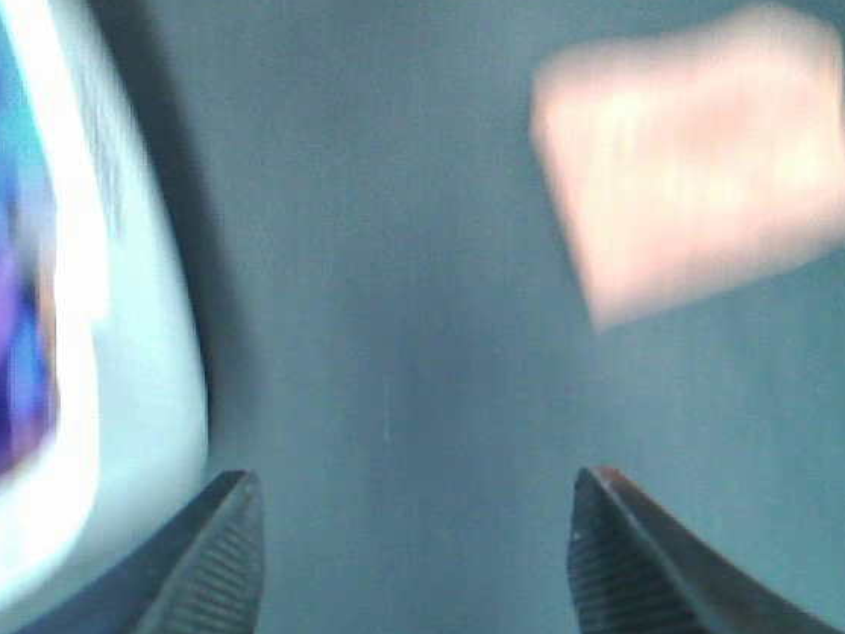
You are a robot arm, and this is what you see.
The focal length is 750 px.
Along the approach axis only, how far from the fingertips to the grey basket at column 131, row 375?
18.2 centimetres
How far in front of the tool tip does the folded pink towel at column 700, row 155 sit along the gripper's pointing direction, ignoring sideways offset?
36.1 centimetres
In the wrist camera image, what side-to-side and up-down translation aligns the tool tip with the folded pink towel?
right 17.8 centimetres, then up 0.7 centimetres
